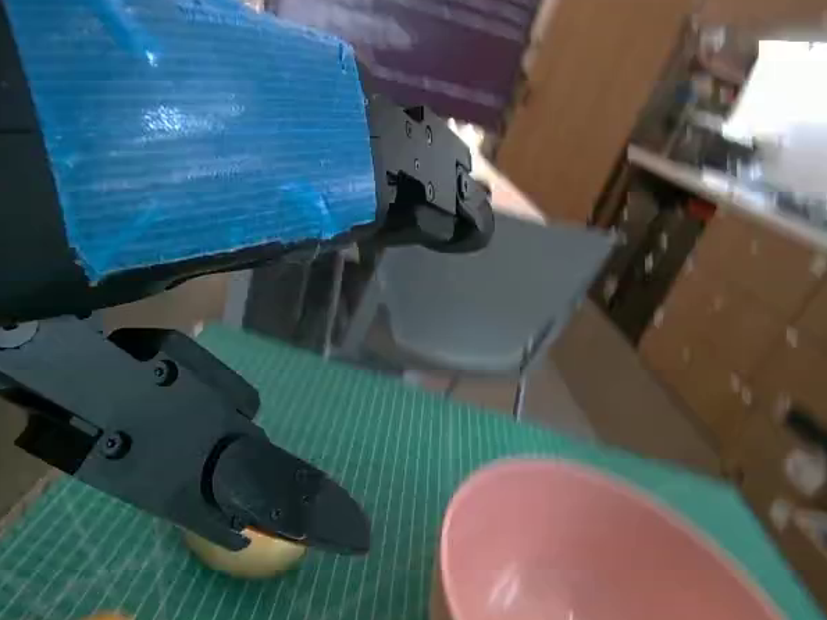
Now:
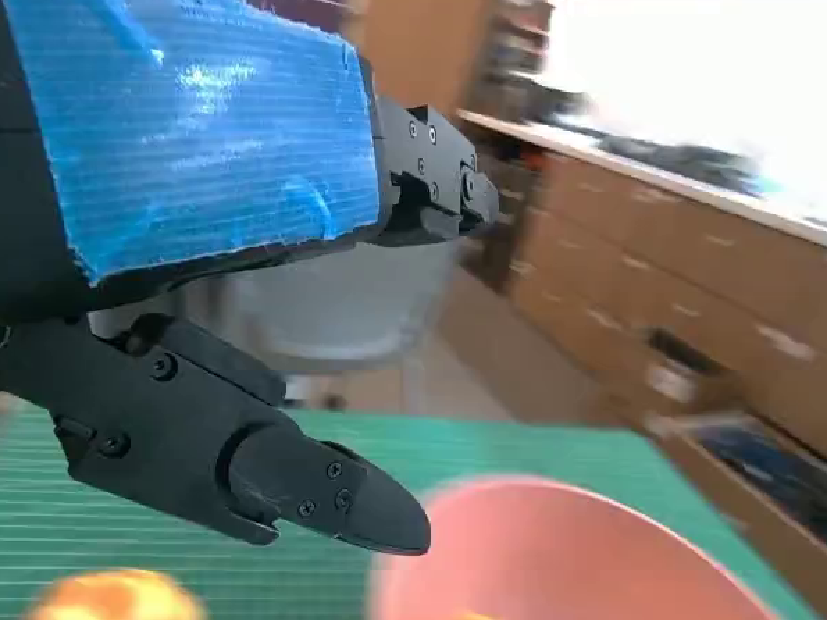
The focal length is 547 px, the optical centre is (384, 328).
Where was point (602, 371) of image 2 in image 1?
[728, 445]
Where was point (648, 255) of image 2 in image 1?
[809, 331]
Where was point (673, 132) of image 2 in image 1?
out of view
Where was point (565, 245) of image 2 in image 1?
[713, 304]
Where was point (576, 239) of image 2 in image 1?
[727, 300]
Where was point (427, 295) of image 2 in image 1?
[549, 320]
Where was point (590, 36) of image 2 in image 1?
[791, 88]
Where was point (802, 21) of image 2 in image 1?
out of view
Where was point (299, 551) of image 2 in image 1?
[389, 490]
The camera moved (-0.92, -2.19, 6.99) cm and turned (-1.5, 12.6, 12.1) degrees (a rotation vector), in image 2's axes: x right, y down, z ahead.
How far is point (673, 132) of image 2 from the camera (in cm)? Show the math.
Match in image 1: out of view, so can't triangulate
Depth ≈ 217.7 cm
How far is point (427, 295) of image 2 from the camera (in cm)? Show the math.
Match in image 1: (549, 320)
Lens distortion: small
Corrected for the turn = (549, 320) rotated by (1.5, -12.6, -12.1) degrees = (418, 286)
Disparity in x = 418 - 427 = -9 px, too small to triangulate
Depth ≈ 93.2 cm
